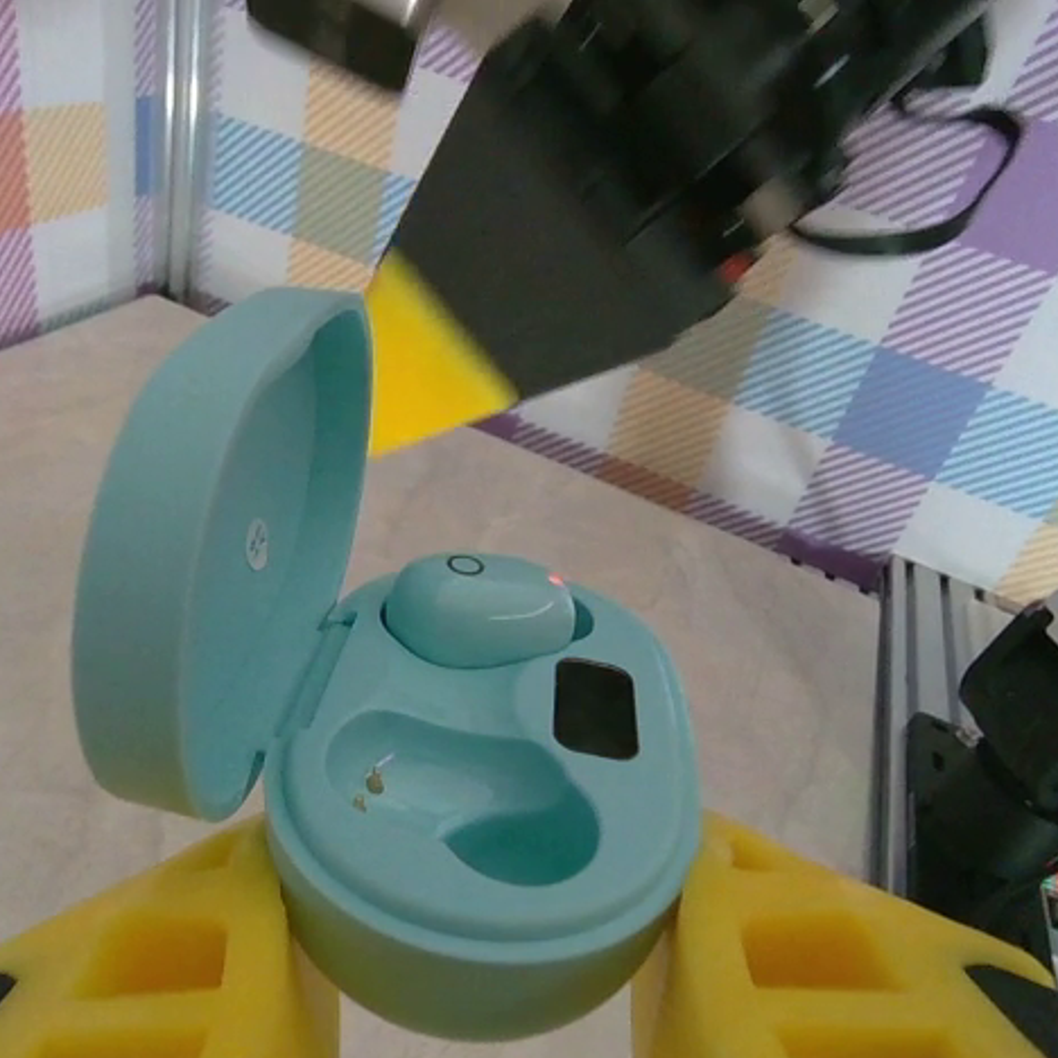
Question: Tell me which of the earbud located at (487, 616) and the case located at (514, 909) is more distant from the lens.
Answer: earbud

